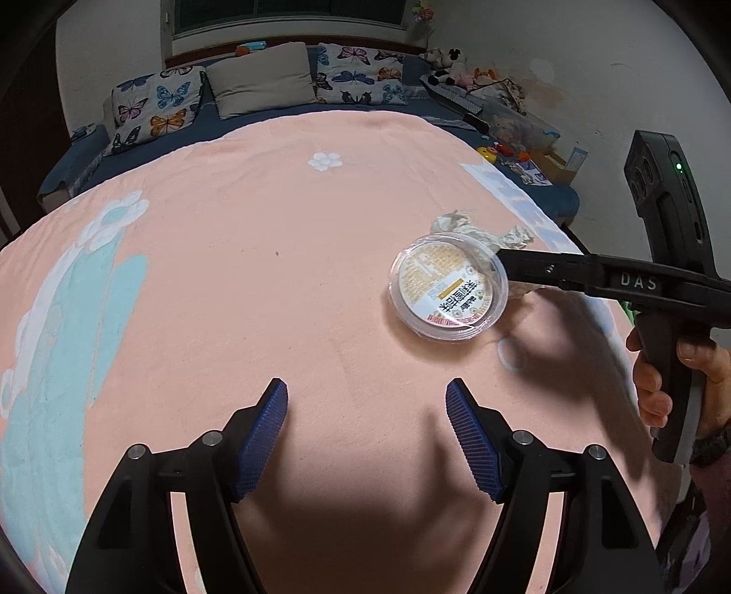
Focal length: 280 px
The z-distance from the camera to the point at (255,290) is seven inches.
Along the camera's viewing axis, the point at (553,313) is eight inches out.
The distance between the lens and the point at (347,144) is twelve inches.
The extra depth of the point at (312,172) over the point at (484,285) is four inches.
